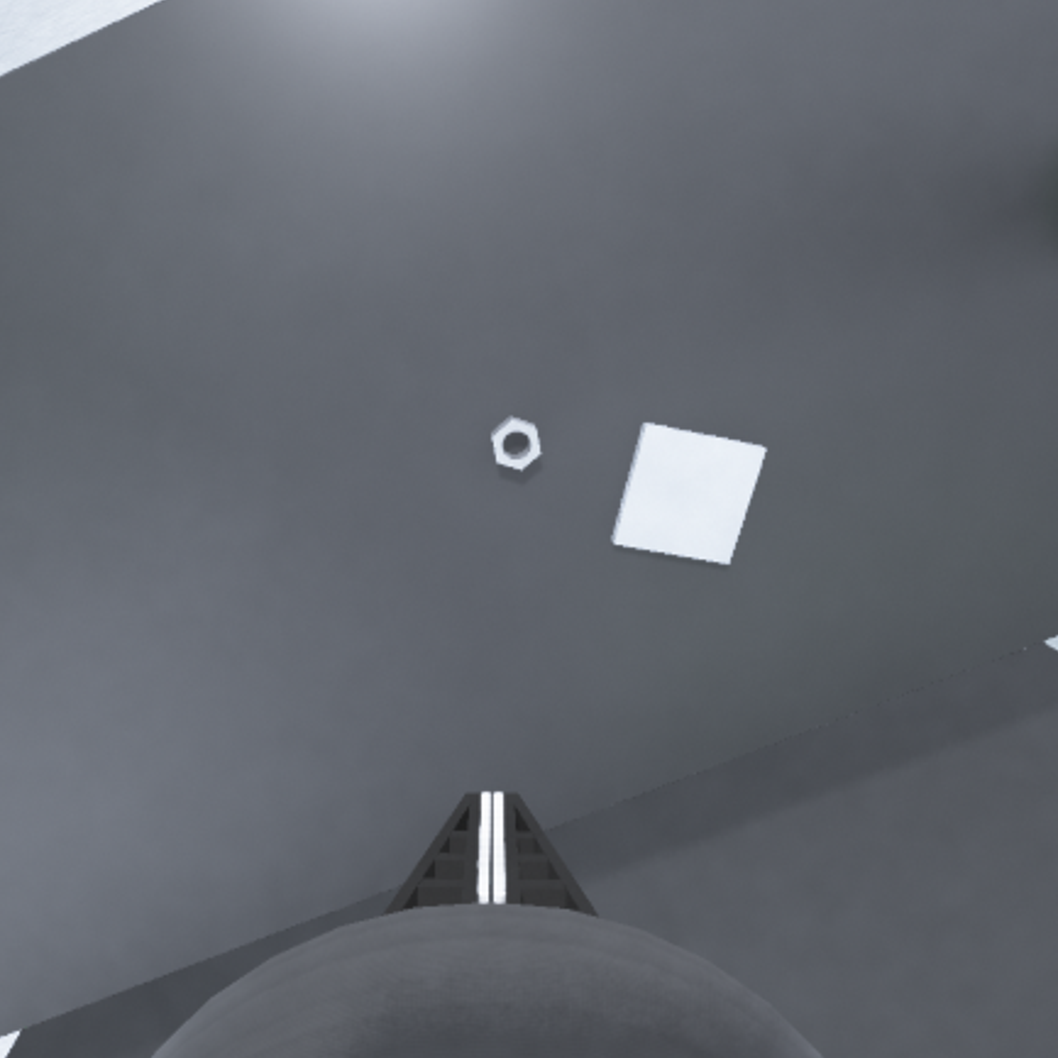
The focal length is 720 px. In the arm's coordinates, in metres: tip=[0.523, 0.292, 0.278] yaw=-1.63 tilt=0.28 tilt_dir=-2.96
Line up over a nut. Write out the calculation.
Nut: pixel (526, 453)
Spot straight below the gripper: (460, 451)
Offset right in the image ≈ 0.038 m
Offset up in the image ≈ 0.001 m
Image right, in the arm's axes = (cos(yaw), sin(yaw)) = (cos(-1.63), sin(-1.63)) = (-0.059, -0.998)
Image up, in the arm's axes = (-sin(yaw), cos(yaw)) = (0.998, -0.059)
Move = offset right × image right + offset up × image up = 0.038 × (-0.059, -0.998) + 0.001 × (0.998, -0.059) = (-0.001, -0.038) m
Goal = tip + move = (0.523, 0.292) + (-0.001, -0.038) = (0.522, 0.254) m
Length of the move = √((-0.001)² + (-0.038)²) = 0.038 m
Lined up to begin with (within 0.02 m)? 0.038 ≥ 0.02, so no
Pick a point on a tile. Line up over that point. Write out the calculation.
Tile: pixel (687, 492)
Spot straight below the gripper: (460, 451)
Offset right in the image ≈ 0.137 m
Offset up in the image ≈ -0.024 m
Image right, in the arm's axes = (cos(yaw), sin(yaw)) = (cos(-1.63), sin(-1.63)) = (-0.059, -0.998)
Image up, in the arm's axes = (-sin(yaw), cos(yaw)) = (0.998, -0.059)
Move = offset right × image right + offset up × image up = 0.137 × (-0.059, -0.998) + (-0.024) × (0.998, -0.059) = (-0.032, -0.135) m
Goal = tip + move = (0.523, 0.292) + (-0.032, -0.135) = (0.491, 0.157) m
Length of the move = √((-0.032)² + (-0.135)²) = 0.139 m
Lined up to begin with (within 0.02 m)? 0.139 ≥ 0.02, so no
